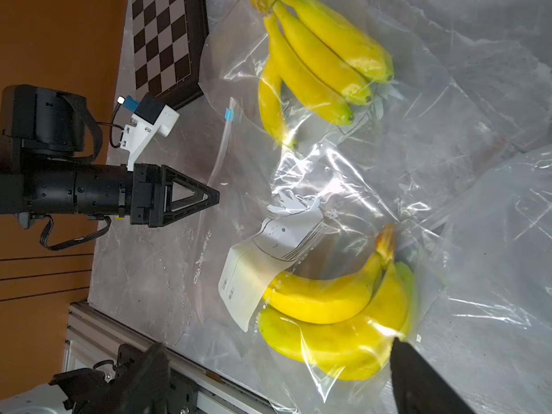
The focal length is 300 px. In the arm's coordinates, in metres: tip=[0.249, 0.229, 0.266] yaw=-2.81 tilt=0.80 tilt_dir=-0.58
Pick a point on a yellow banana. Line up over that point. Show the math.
Yellow banana: pixel (317, 96)
Where the gripper would land: (411, 276)
Offset right in the picture: about -0.091 m
Offset up in the picture: about 0.190 m
Picture right, in the arm's axes = (cos(yaw), sin(yaw)) = (cos(-2.81), sin(-2.81)) = (-0.946, -0.326)
Picture up, in the arm's axes = (-sin(yaw), cos(yaw)) = (0.326, -0.946)
Move = offset right * picture right + offset up * picture up = -0.091 * (-0.946, -0.326) + 0.190 * (0.326, -0.946) = (0.148, -0.150) m
Goal = tip + move = (0.249, 0.229) + (0.148, -0.150) = (0.397, 0.079) m
Length of the move = sqrt(0.148^2 + (-0.150)^2) = 0.211 m
Lined up already (within 0.02 m)? 0.211 >= 0.02, so no
